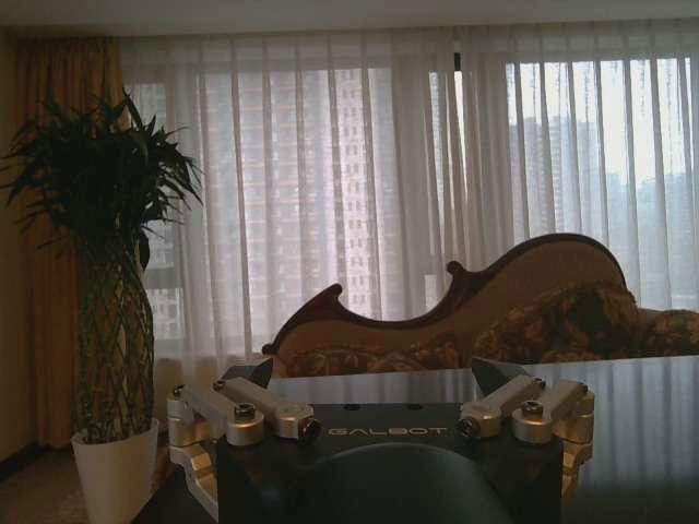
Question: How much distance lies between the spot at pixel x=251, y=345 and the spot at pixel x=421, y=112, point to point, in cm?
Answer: Approximately 170.1 cm.

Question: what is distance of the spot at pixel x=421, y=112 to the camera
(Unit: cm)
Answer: It's roughly 255.3 cm from the lens.

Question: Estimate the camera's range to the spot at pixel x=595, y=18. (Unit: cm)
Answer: Somewhere near 235.8 cm.

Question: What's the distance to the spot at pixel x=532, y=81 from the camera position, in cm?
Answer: Roughly 259.3 cm.

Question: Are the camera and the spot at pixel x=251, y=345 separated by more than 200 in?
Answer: No.

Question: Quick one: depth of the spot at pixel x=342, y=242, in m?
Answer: Roughly 2.538 m.

